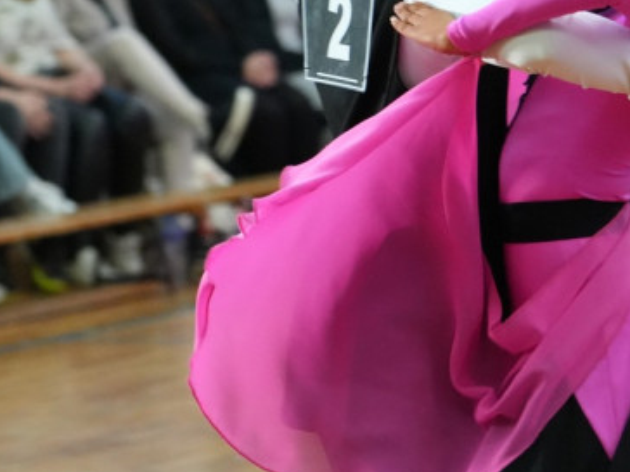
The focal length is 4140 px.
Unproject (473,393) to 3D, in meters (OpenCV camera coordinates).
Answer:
(0.20, 0.20, 5.15)

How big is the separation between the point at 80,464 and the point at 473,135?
503 centimetres

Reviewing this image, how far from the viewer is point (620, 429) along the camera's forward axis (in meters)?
5.01

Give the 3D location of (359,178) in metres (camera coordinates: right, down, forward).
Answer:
(0.05, -0.07, 5.15)

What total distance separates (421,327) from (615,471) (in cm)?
35

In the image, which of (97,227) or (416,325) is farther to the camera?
(97,227)

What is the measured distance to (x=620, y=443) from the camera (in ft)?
16.4

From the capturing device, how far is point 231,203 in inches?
614

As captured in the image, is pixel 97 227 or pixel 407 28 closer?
pixel 407 28

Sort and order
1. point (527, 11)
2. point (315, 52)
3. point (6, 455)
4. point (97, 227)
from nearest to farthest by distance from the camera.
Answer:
point (527, 11) → point (315, 52) → point (6, 455) → point (97, 227)

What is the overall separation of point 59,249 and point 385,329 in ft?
31.7

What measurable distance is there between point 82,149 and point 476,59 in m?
9.66

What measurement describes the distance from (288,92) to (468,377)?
10.8 m

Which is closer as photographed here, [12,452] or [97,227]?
[12,452]

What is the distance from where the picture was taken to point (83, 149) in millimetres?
14591

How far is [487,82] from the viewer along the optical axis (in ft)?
16.8

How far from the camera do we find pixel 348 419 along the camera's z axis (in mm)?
5191

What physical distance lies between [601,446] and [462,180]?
0.37 meters

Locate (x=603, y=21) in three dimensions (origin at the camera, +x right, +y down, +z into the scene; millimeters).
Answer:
(330, -246, 4755)

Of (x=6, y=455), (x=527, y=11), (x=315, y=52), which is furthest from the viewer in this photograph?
(x=6, y=455)

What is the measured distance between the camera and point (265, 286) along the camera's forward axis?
17.1 ft

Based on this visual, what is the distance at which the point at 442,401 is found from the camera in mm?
5200

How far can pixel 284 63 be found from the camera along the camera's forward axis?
16652 millimetres
